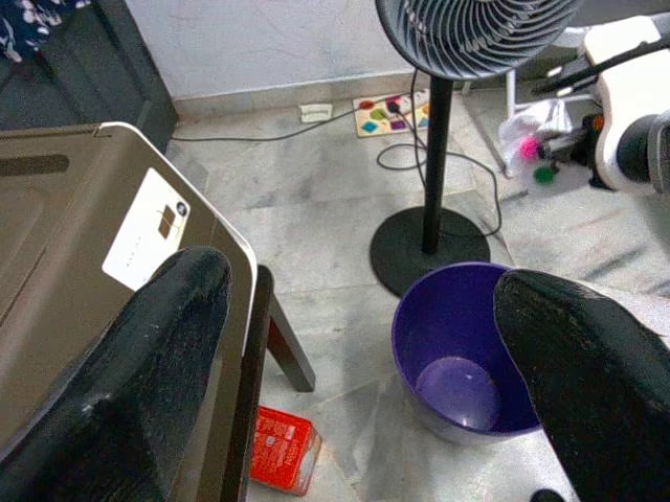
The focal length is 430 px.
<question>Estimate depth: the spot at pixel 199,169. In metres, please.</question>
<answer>The depth is 1.298m.</answer>
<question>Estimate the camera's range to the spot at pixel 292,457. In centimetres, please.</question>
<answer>I'd say 72.3cm.</answer>
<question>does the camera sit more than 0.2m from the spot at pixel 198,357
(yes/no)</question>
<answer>no</answer>
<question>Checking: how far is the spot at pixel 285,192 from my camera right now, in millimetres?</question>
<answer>Depth: 1209mm.</answer>
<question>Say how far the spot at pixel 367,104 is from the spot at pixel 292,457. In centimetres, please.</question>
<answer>It comes to 109.0cm.</answer>
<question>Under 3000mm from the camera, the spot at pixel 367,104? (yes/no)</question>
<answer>yes</answer>
